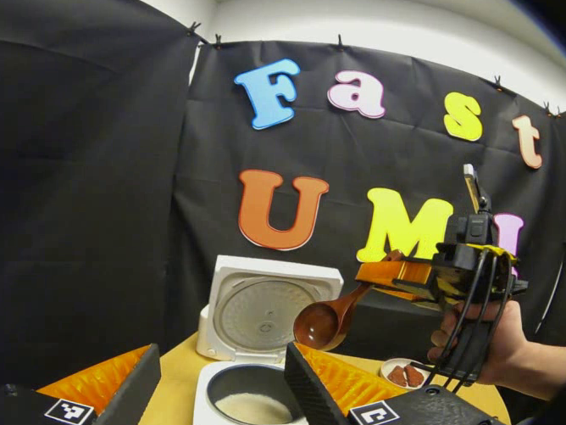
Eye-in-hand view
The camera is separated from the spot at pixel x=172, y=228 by 37.7 inches.
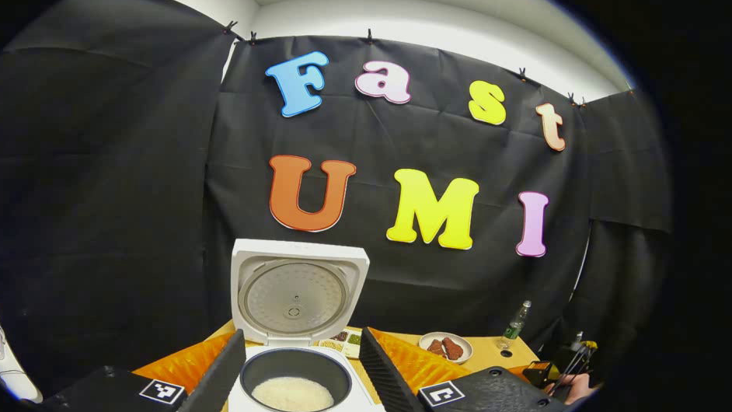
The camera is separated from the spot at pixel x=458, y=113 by 35.0 inches.
